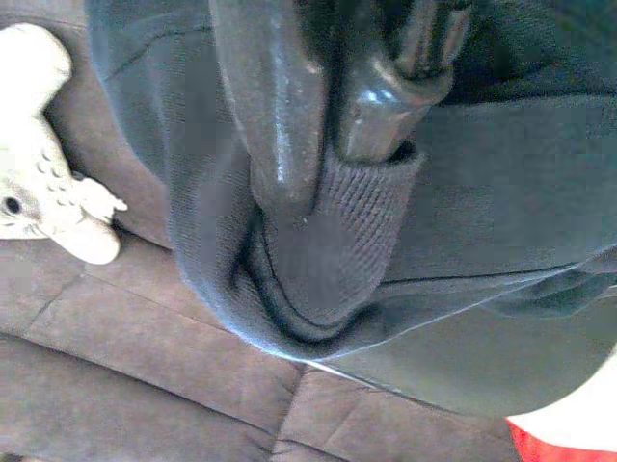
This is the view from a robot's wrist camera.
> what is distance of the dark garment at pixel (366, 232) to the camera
6.6 centimetres
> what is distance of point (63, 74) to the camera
55.8 centimetres
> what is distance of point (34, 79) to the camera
54.6 centimetres
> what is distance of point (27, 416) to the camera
78.9 centimetres
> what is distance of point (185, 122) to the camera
9.9 centimetres
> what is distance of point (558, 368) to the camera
32.1 centimetres
